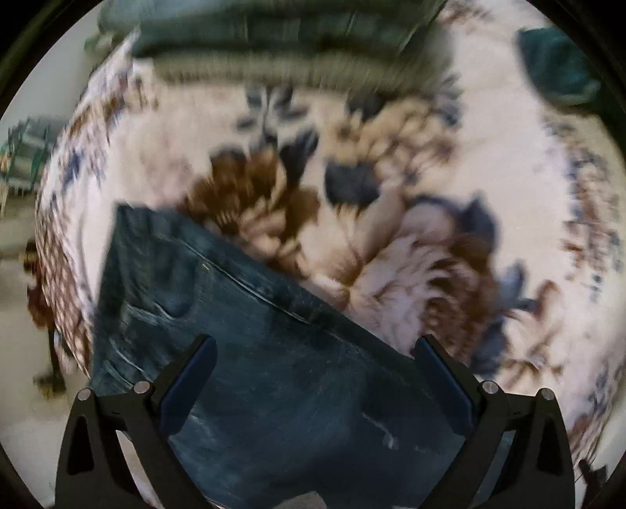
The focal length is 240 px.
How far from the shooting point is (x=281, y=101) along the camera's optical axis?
0.155 m

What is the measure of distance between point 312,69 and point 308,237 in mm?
128

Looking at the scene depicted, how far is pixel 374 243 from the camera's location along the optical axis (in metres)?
0.145

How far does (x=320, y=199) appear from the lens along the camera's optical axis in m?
0.151

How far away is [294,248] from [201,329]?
0.310 feet

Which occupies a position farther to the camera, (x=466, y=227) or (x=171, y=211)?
(x=171, y=211)

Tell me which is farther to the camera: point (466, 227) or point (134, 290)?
point (134, 290)

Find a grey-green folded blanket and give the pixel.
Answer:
(274, 39)

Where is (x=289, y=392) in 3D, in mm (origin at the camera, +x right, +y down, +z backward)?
(-19, 89, -150)

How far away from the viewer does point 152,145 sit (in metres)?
0.175

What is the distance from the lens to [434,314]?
0.138 metres

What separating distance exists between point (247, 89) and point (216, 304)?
18.0cm

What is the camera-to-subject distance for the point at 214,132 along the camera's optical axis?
163mm

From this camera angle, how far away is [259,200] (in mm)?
158

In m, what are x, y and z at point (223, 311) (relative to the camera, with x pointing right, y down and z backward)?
(-0.066, 0.034, -0.160)

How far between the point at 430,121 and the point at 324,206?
105 millimetres

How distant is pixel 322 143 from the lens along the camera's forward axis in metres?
0.150
